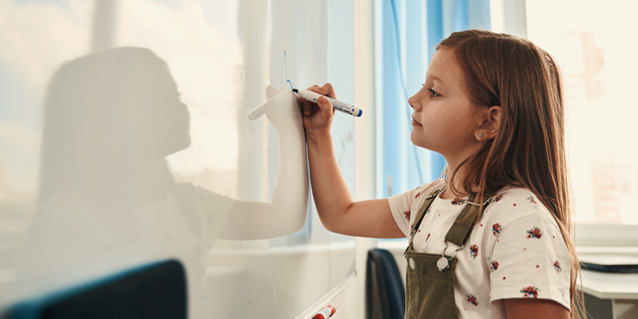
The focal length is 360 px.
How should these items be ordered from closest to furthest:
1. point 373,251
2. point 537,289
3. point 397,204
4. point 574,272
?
point 537,289 → point 574,272 → point 397,204 → point 373,251

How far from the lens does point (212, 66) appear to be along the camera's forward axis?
13.5 inches

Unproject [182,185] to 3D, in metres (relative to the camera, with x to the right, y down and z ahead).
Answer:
(-0.11, 0.02, 0.30)

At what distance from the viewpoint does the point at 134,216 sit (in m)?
0.25

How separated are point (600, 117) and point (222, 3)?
1.74 m

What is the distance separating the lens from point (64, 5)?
7.9 inches

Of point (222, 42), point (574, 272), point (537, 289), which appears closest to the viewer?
point (222, 42)

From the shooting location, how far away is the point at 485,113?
64 cm

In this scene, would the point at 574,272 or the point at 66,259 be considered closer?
the point at 66,259

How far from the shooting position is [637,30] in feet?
5.07

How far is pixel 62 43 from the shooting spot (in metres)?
0.20

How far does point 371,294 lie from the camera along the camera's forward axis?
4.18 feet

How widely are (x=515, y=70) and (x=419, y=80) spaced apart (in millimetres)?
894

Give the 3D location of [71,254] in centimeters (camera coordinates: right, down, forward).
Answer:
(-14, 5, 21)

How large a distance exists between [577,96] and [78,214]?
73.1 inches

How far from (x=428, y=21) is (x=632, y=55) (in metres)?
0.89

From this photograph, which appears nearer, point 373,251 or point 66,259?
point 66,259

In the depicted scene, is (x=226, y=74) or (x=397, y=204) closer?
(x=226, y=74)

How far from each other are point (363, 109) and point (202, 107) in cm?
97

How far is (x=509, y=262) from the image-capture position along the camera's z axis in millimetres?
497

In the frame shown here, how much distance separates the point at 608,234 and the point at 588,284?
0.57m

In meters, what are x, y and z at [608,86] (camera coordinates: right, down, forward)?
(1.22, -0.31, 1.54)

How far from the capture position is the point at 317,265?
2.20ft
